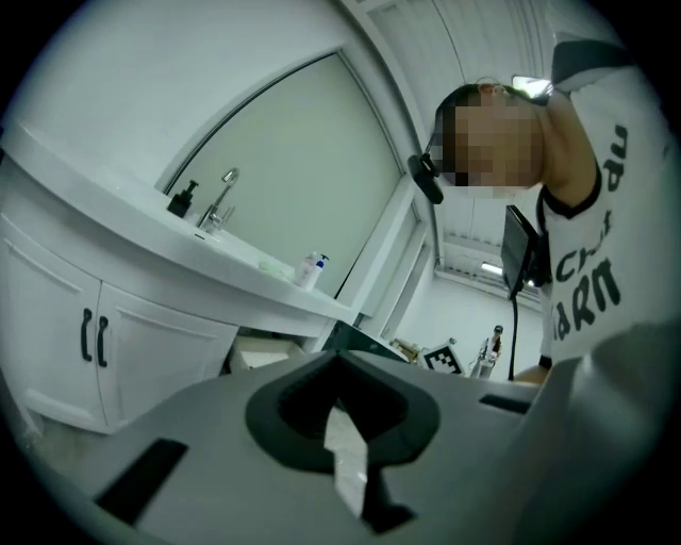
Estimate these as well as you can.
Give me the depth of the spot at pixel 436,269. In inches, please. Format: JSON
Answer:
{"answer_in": 149.2}
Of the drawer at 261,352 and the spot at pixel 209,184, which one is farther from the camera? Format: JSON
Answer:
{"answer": "spot at pixel 209,184"}
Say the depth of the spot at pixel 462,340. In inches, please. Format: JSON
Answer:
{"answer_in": 123.0}
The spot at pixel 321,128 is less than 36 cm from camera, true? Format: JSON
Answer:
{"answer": false}
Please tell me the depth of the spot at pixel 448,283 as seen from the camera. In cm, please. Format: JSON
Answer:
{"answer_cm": 372.7}
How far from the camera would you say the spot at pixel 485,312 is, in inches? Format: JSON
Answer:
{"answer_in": 120.1}
